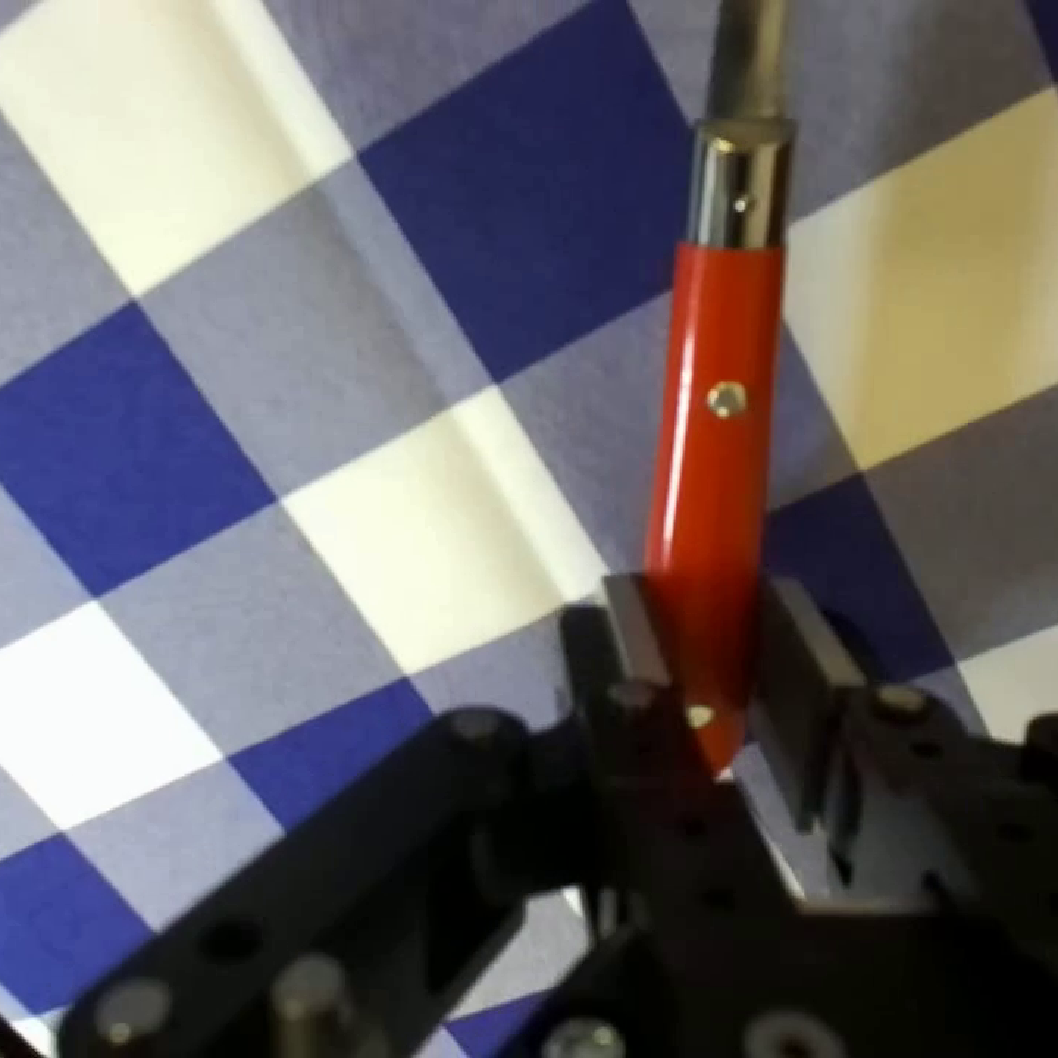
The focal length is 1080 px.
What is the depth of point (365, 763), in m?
0.217
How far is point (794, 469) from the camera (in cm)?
17.7
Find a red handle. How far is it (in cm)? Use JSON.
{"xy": [723, 325], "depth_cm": 14.2}
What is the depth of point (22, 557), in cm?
20.3
